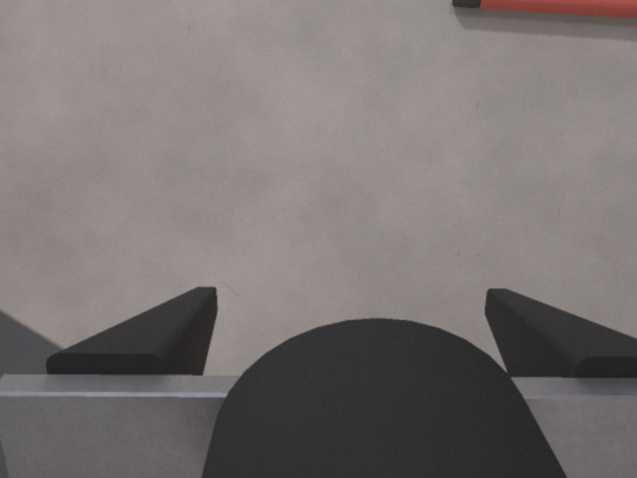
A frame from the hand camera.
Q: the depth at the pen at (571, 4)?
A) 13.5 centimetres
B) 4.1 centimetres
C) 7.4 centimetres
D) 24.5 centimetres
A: D) 24.5 centimetres
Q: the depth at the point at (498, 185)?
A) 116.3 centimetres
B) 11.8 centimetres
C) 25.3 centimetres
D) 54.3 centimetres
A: C) 25.3 centimetres
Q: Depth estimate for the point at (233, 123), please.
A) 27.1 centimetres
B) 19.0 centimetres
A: A) 27.1 centimetres
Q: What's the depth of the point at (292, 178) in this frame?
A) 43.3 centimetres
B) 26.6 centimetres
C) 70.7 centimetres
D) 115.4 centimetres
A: B) 26.6 centimetres
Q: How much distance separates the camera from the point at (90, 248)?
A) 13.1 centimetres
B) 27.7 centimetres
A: B) 27.7 centimetres
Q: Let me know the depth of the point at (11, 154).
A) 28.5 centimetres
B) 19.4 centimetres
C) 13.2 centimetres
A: A) 28.5 centimetres
